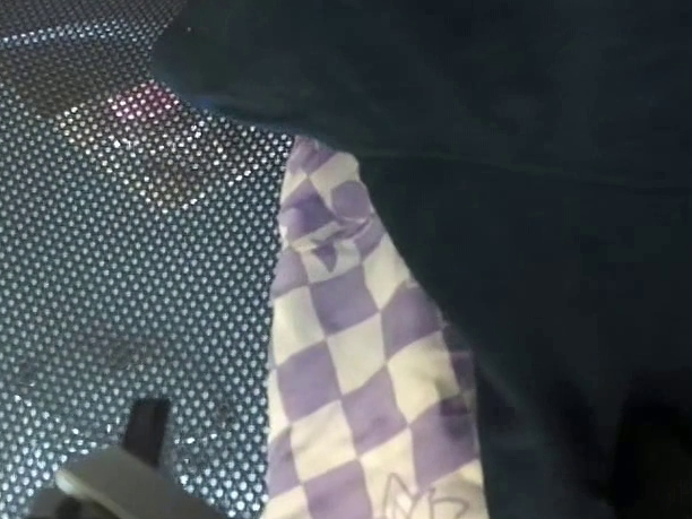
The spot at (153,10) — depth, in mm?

334 millimeters

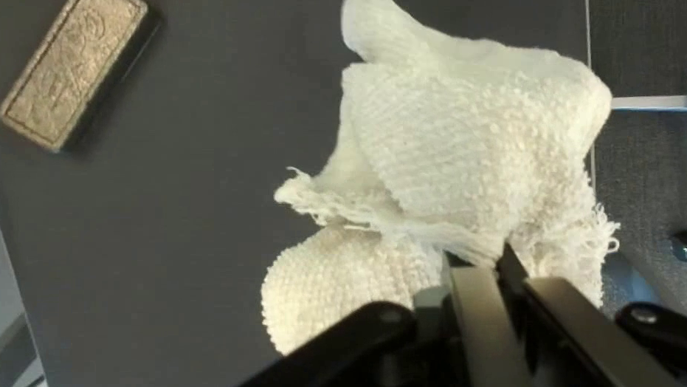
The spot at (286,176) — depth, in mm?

425 millimeters

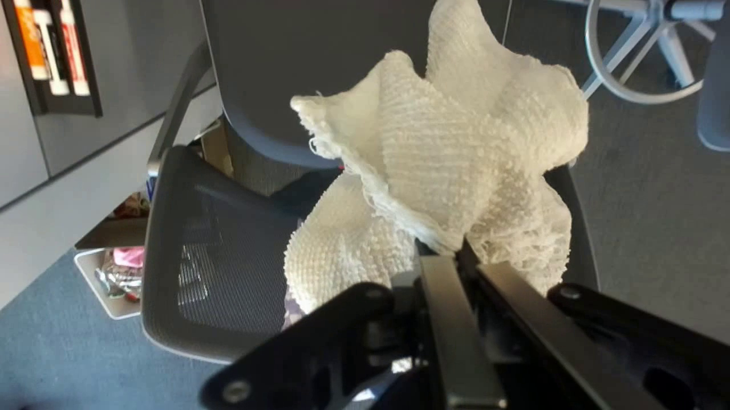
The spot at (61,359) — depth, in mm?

1814 millimeters

